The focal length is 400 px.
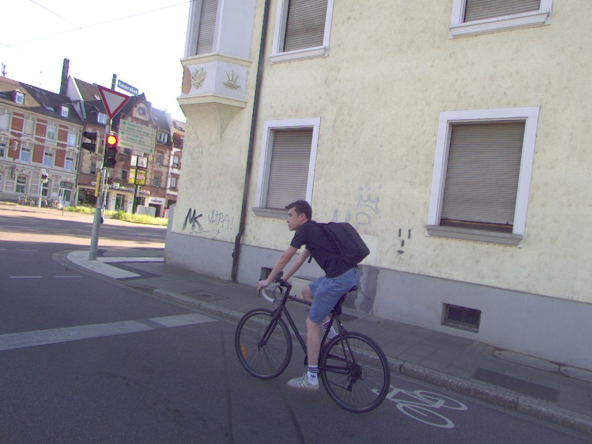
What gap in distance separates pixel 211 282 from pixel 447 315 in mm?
5093

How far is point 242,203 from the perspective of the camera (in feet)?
30.6

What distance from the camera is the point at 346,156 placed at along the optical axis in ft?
25.2

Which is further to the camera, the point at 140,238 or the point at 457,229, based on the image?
the point at 140,238

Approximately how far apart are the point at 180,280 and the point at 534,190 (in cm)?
706

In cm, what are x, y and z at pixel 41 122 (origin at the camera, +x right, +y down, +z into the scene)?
(-3206, -1207, 5390)

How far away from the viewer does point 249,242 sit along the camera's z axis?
911 centimetres

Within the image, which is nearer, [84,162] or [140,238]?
[140,238]

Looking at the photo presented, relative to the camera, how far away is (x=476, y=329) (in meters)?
8.43

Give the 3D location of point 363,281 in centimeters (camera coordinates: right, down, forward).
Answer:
(60, 51, 347)

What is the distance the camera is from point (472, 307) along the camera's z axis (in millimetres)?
6054

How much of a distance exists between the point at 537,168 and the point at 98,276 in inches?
339

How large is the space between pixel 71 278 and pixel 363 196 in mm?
5913

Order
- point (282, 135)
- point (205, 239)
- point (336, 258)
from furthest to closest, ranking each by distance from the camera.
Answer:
point (205, 239)
point (282, 135)
point (336, 258)

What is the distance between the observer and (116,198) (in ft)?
202

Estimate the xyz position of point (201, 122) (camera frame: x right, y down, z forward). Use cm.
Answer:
(-231, -238, 1013)

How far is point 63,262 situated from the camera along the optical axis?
32.9ft

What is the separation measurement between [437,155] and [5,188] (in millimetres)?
58324

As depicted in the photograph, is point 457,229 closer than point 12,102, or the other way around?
point 457,229

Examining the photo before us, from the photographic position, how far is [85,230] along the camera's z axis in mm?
20498

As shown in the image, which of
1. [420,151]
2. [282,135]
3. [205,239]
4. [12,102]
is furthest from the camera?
[12,102]

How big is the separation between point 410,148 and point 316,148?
2006 mm

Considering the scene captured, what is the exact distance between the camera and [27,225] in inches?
729
